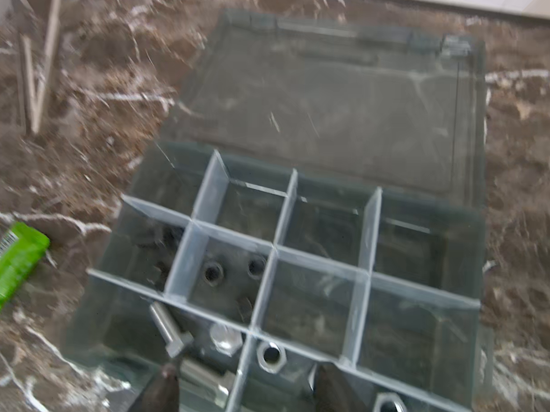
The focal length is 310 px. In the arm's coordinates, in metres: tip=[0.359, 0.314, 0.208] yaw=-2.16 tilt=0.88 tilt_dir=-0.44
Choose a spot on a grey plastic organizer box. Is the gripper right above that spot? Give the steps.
Grey plastic organizer box: pixel (366, 293)
Spot straight below the gripper: (280, 357)
Gap right in the image ≈ 0.065 m
Gap up in the image ≈ 0.040 m
Image right, in the arm's axes = (cos(yaw), sin(yaw)) = (cos(-2.16), sin(-2.16)) = (-0.556, -0.831)
Image up, in the arm's axes = (-sin(yaw), cos(yaw)) = (0.831, -0.556)
Move = gap right · image right + gap up · image up = 0.065 · (-0.556, -0.831) + 0.040 · (0.831, -0.556) = (-0.003, -0.076) m
New position = tip + move = (0.359, 0.314) + (-0.003, -0.076) = (0.356, 0.238) m
Distance to move = √((-0.003)² + (-0.076)²) = 0.076 m
Lined up (within 0.02 m)? 0.076 ≥ 0.02, so no
